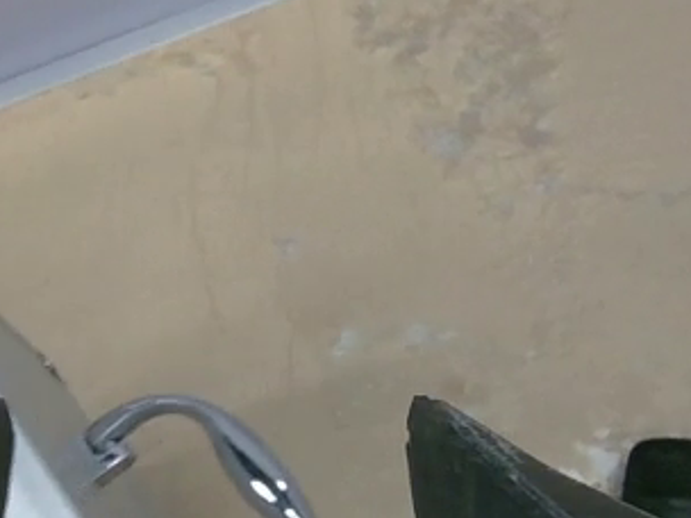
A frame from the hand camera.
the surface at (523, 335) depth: 48.6 cm
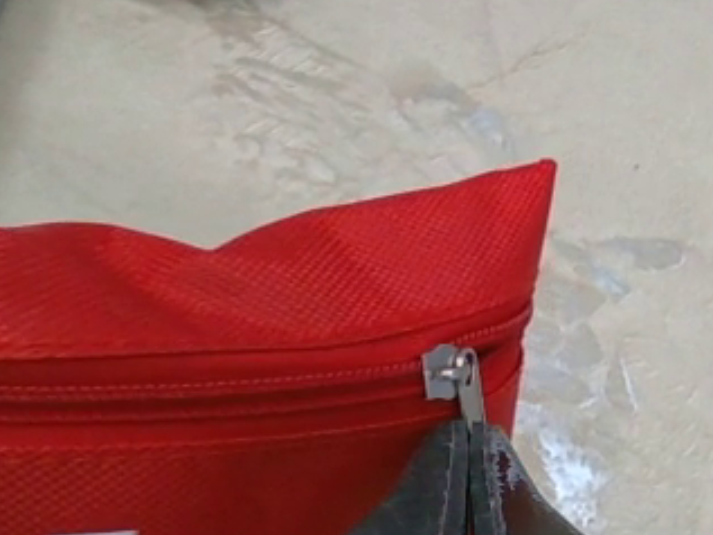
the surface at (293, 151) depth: 33.1 cm
